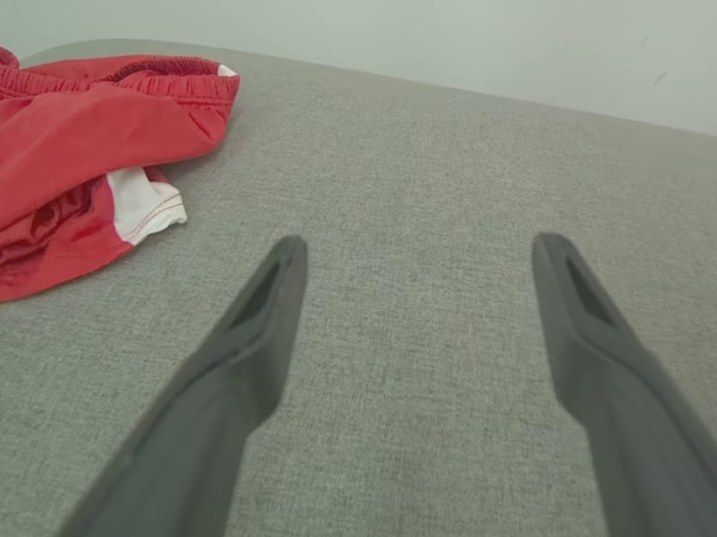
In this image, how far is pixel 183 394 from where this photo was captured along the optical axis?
78mm

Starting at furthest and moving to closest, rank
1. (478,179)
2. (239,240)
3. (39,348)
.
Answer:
(478,179) → (239,240) → (39,348)

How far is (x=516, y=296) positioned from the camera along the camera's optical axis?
0.25m

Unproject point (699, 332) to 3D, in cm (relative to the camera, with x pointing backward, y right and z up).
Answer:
(-24.2, 15.5, -3.0)

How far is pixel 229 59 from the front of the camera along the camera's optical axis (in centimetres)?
46.4

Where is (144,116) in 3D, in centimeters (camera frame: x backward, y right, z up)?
(-27.8, -10.4, 7.5)

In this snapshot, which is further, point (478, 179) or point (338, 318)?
point (478, 179)

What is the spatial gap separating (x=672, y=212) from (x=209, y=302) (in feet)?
0.86

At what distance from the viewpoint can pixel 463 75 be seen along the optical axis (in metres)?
0.62

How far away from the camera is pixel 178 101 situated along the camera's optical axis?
31.4cm

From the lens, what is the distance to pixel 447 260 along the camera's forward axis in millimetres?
262

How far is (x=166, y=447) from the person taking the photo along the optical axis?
0.231ft

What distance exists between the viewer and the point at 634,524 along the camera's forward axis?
0.07 m

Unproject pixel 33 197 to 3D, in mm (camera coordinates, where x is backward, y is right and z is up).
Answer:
(-234, -130, 29)

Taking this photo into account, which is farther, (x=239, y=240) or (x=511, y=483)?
(x=239, y=240)

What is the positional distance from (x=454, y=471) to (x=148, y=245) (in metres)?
0.16

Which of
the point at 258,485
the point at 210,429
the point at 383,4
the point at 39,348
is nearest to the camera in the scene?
the point at 210,429

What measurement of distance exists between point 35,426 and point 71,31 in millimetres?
602

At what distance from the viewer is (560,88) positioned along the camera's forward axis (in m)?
0.61

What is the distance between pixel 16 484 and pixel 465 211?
0.717 feet

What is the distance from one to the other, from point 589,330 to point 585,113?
41.8 cm

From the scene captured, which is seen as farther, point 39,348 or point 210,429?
point 39,348

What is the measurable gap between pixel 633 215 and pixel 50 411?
29.1 cm
